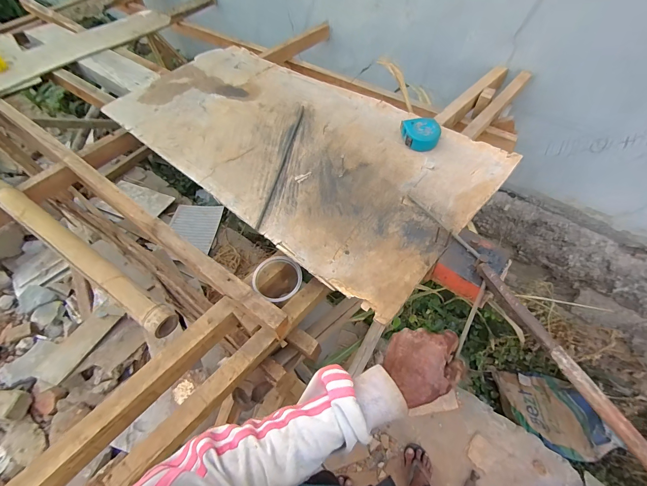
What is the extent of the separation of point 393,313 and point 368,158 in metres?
0.373

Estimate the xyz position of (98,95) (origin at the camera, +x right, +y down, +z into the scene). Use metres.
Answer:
(-0.770, -0.504, 1.049)

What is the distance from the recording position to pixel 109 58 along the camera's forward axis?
118.0cm

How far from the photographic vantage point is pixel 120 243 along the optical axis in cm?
131.4

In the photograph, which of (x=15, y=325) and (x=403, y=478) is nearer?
(x=403, y=478)

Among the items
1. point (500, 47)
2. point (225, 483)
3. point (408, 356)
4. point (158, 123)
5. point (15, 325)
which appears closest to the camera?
point (225, 483)

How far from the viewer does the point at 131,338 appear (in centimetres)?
129.8

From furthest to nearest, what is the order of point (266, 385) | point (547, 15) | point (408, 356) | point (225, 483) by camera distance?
point (547, 15)
point (266, 385)
point (408, 356)
point (225, 483)

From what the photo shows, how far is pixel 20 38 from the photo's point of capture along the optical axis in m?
1.490

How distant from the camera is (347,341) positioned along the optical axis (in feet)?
4.791

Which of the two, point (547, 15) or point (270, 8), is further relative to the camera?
point (270, 8)

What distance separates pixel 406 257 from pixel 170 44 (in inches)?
94.00

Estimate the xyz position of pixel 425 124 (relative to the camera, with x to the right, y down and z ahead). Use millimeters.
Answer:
(235, -272, 704)

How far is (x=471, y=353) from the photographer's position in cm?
174.1

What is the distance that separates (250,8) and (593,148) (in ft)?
6.030

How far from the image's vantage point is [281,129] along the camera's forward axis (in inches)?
30.91

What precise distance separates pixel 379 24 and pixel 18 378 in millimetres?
1984

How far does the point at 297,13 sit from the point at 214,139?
45.38 inches

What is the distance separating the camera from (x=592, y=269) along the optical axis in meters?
1.318

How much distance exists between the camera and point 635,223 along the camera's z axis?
1185mm

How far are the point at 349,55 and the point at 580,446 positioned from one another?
2.128 meters

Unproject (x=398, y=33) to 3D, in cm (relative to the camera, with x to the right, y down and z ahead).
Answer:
(30.8, -85.5, 125.6)

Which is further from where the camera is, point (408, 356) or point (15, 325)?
point (15, 325)
